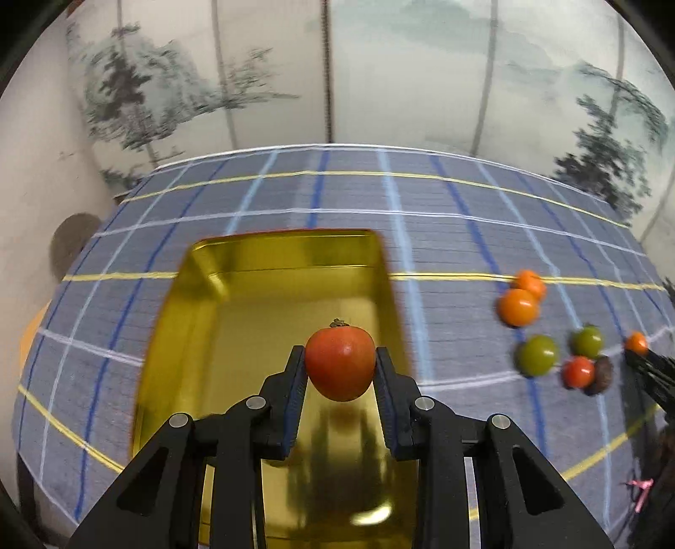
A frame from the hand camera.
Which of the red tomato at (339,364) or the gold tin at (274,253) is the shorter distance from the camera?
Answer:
The red tomato is closest.
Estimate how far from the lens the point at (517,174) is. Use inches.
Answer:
16.8 in or so.
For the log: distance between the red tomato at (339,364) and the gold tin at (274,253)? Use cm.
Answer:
Roughly 15.6 cm in a straight line.
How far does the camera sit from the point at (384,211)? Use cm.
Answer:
It's 31.5 cm away.
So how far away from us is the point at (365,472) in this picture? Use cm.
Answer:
I'd estimate 13.9 cm.
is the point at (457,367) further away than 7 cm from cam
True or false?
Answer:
True
